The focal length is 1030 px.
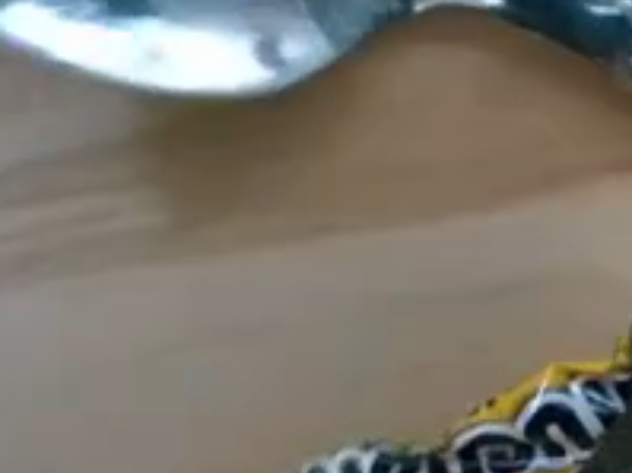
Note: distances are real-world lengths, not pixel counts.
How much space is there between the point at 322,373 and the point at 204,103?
0.120 feet

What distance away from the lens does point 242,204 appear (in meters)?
0.125

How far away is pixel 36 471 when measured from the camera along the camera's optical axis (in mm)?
141

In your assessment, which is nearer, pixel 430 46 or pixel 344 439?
pixel 430 46

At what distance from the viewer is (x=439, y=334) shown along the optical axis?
130 millimetres

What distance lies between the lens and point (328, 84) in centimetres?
11.9

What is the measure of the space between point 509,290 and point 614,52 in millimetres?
33

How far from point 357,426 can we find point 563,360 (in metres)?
0.028

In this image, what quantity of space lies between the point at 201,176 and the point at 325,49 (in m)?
0.023

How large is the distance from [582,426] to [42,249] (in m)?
0.064

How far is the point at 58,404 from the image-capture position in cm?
13.7

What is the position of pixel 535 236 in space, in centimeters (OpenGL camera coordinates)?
(2.7, 0.0, -12.5)

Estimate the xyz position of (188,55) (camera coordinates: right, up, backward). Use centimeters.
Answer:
(-1.2, 1.8, -11.1)

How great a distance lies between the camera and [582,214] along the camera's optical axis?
0.404 feet

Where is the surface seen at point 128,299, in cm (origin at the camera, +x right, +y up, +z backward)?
(-2.1, -0.7, -13.1)

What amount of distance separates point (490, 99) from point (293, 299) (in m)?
0.034

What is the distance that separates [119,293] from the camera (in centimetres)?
13.1

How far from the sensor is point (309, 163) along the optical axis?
0.123 m

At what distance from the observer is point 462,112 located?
0.391 feet
